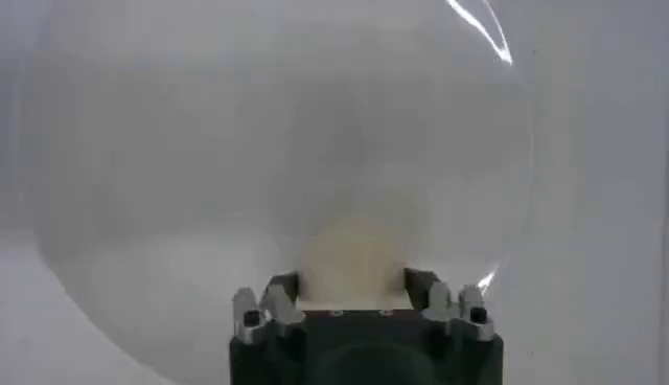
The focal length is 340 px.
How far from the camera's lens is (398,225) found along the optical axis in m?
0.24

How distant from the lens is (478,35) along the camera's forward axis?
0.741ft

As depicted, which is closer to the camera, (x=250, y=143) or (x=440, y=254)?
(x=250, y=143)

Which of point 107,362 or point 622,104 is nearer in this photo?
point 107,362

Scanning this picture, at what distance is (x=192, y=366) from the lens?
0.690ft

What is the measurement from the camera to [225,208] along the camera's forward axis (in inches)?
8.33

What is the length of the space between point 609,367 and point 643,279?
0.09 meters

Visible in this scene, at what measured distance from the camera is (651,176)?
0.30m

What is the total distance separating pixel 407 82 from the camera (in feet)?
0.77

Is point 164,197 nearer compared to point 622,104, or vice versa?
point 164,197

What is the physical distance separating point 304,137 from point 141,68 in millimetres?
101

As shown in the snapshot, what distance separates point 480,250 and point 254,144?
0.595ft

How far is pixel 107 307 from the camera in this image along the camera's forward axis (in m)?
0.20

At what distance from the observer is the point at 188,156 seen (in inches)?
8.05

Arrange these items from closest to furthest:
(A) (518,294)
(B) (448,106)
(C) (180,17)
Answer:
(C) (180,17) → (B) (448,106) → (A) (518,294)

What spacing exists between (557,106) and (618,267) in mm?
158

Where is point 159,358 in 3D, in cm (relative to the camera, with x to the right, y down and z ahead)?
(-10.8, 9.8, 20.5)

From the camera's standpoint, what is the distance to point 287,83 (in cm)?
21.7

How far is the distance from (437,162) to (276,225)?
0.397 feet

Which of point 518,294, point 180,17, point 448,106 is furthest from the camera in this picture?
point 518,294

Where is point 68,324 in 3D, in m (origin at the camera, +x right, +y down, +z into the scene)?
(-0.158, 0.075, 0.198)

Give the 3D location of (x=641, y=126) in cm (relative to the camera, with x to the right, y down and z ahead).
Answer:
(26.8, -6.3, 29.6)

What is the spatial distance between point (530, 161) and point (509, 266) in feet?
0.27
